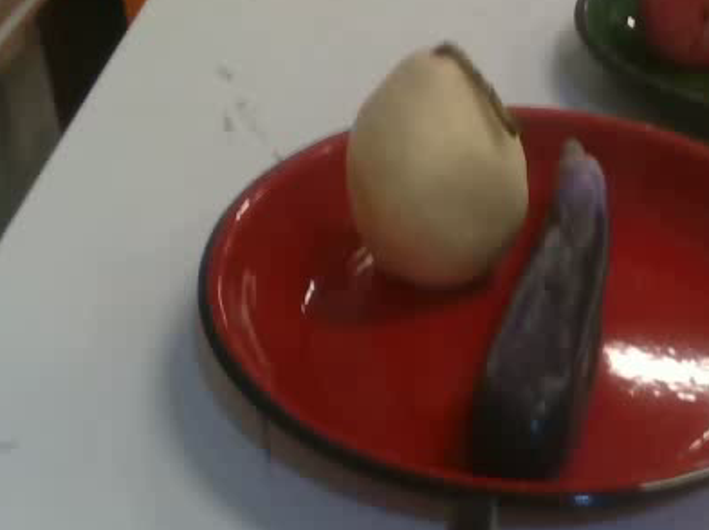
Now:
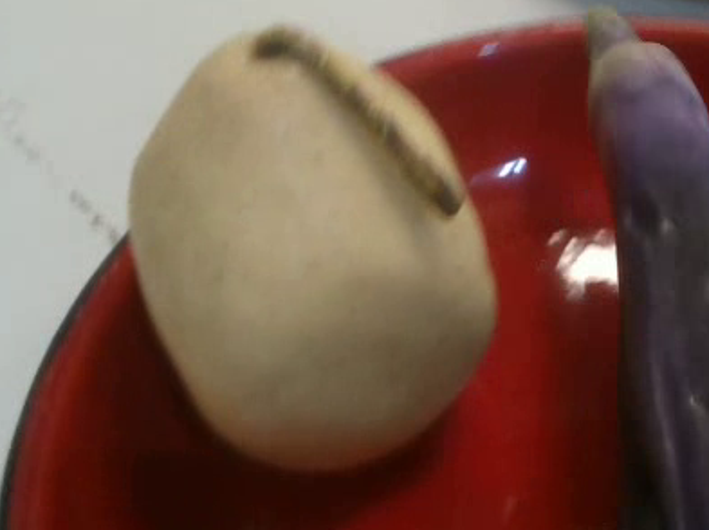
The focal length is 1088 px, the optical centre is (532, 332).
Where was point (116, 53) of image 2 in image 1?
[317, 95]
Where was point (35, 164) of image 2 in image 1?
[257, 135]
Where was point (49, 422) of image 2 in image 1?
[242, 206]
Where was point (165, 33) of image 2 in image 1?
[347, 91]
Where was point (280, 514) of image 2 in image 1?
[338, 295]
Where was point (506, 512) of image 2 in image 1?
[455, 319]
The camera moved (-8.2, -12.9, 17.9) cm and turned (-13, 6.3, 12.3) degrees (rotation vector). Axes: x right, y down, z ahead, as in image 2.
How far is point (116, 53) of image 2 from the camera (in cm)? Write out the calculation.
Match in image 1: (317, 95)
Lens distortion: small
Without the rotation = (317, 95) rotated by (13, -6.3, -12.3) degrees = (88, -120)
Parallax in y = -120 - 53 = -173 px
Pixels from centre = -120 - 332 = -452 px
Depth = (focal length * move down - pixels from centre * move ahead) / parallax = (1088 * (-12.9) - (-452) * 17.9) / (-173) = (-14035.2 - (-8090.8)) / (-173) = -5944.4 / (-173) = 34.4 cm
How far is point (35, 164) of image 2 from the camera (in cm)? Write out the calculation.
Match in image 1: (257, 135)
Lens distortion: small
Without the rotation = (257, 135) rotated by (13, -6.3, -12.3) degrees = (35, -61)
Parallax in y = -61 - 164 = -225 px
Pixels from centre = -61 - 332 = -393 px
Depth = (focal length * move down - pixels from centre * move ahead) / parallax = (1088 * (-12.9) - (-393) * 17.9) / (-225) = (-14035.2 - (-7034.7)) / (-225) = -7000.5 / (-225) = 31.1 cm
